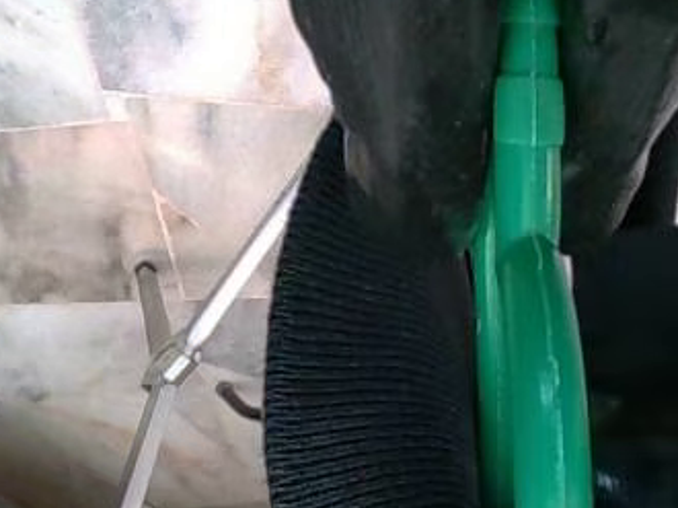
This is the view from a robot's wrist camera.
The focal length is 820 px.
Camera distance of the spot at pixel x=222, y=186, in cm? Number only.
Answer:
109.4
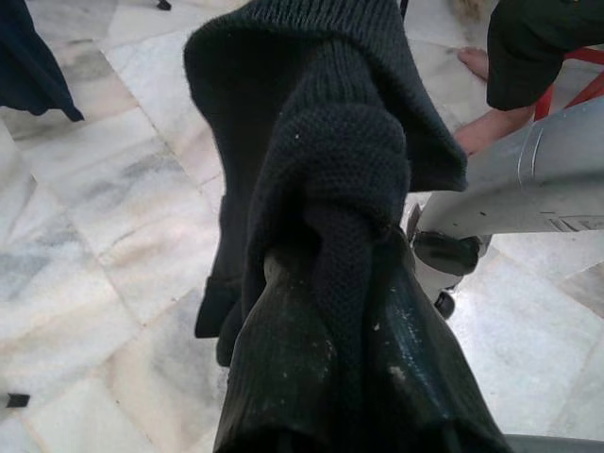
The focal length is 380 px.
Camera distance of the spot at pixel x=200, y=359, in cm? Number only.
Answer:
76.8
